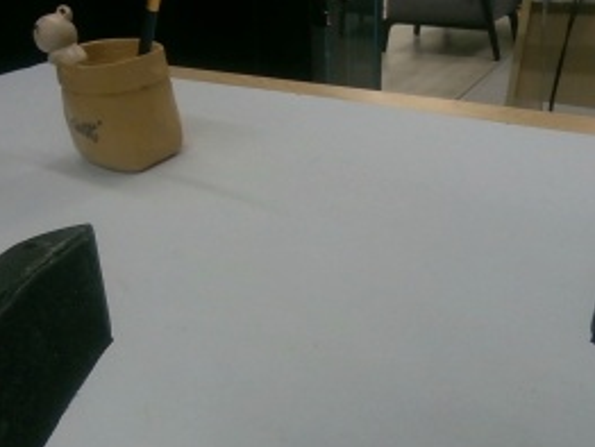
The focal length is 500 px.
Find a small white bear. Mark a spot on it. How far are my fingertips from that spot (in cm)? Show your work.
Where the fingertips would meet: pixel (354, 282), depth ≈ 11.2 cm
Small white bear: pixel (55, 32), depth ≈ 32.3 cm
Forward = object depth - fingertip depth = 32.3 - 11.2 = 21.1 cm
Right of the fingertips ≈ -18.0 cm
Down from the fingertips ≈ -15.2 cm
Distance = √(forward² + right² + down²) = √(21.1² + (-18.0)² + (-15.2)²) = 31.6 cm
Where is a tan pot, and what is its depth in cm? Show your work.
Location: (116, 87)
Edges: (67, 117), (171, 93)
Apparent size = √((171 - 67)² + (117 - 93)²) = 107 px
Physical size ≈ 7.4 cm
Distance = focal length × physical size / apparent size = 500 × 7.4 / 107 = 34.6 cm
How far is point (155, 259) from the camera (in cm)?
26.8
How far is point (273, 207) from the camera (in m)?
0.307
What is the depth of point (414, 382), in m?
0.189
